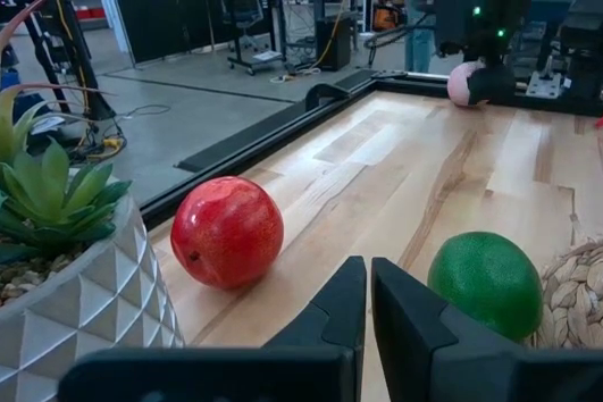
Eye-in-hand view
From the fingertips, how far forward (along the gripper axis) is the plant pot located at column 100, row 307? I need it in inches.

1.4 inches.

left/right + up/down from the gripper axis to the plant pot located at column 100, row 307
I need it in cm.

The alignment correction needed for the plant pot located at column 100, row 307 in the gripper frame is 11.0 centimeters to the left and 3.7 centimeters down.

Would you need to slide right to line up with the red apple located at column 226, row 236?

No.

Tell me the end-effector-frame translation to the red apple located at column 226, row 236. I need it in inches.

You'd move 3.3 inches to the left, 1.9 inches down and 5.2 inches forward.

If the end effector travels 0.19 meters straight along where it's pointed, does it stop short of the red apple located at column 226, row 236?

No.

